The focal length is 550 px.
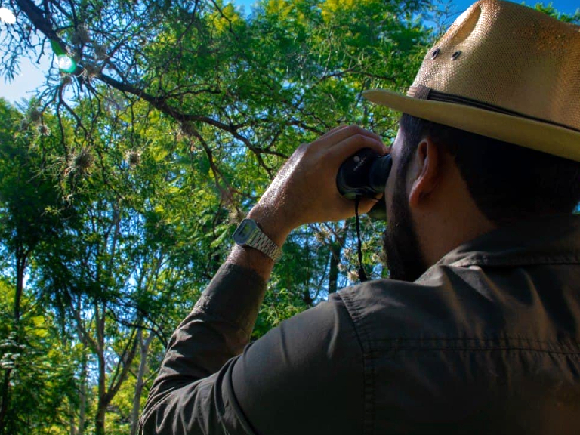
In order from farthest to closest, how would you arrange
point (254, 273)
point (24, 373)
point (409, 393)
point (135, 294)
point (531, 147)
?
1. point (135, 294)
2. point (24, 373)
3. point (254, 273)
4. point (531, 147)
5. point (409, 393)

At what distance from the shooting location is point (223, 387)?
82 centimetres

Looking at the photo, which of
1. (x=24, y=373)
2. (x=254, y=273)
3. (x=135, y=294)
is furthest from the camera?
(x=135, y=294)

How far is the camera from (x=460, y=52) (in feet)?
3.39

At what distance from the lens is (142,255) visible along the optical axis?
1062 cm

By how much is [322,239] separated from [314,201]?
92.7 inches

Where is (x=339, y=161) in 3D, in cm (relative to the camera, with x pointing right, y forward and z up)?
(11, 120, 12)

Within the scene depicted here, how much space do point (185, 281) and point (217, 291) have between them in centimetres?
956

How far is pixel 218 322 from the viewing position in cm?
105

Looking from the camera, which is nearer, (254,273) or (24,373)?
(254,273)

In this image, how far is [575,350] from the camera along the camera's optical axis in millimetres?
754

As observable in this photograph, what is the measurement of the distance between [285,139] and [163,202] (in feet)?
4.96

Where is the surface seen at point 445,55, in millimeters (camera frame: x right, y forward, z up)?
(294, 1061, 308)

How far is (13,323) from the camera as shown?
797cm

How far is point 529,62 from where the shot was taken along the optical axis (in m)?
0.99

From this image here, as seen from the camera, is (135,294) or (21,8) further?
(135,294)

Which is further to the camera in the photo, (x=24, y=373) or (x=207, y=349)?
(x=24, y=373)

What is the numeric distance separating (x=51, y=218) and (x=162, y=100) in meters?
4.88

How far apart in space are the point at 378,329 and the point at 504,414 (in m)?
0.18

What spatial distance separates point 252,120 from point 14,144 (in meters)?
4.75

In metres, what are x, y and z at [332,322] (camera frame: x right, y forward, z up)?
(0.06, 0.75, -0.14)

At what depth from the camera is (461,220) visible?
98cm

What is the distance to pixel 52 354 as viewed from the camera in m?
8.87
